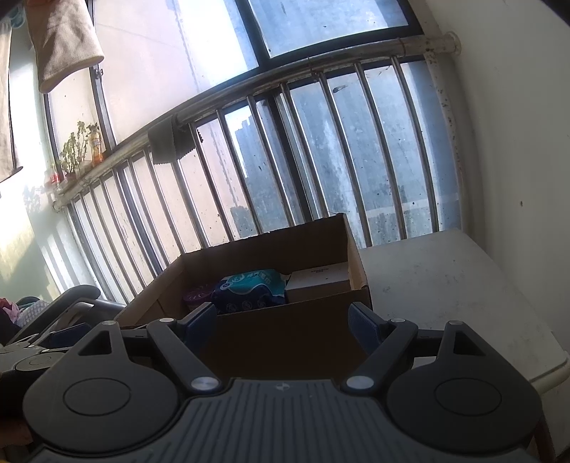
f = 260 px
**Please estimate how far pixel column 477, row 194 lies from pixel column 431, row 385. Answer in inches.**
Somewhere around 35.7 inches.

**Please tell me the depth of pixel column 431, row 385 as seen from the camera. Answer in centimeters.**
It's about 4.9 centimeters away.

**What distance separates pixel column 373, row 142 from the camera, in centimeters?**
Its depth is about 75.5 centimeters.

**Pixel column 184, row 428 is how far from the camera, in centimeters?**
Around 3.7 centimeters.

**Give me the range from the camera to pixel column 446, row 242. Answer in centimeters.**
42.7 centimeters from the camera.

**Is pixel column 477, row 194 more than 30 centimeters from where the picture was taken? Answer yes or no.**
yes

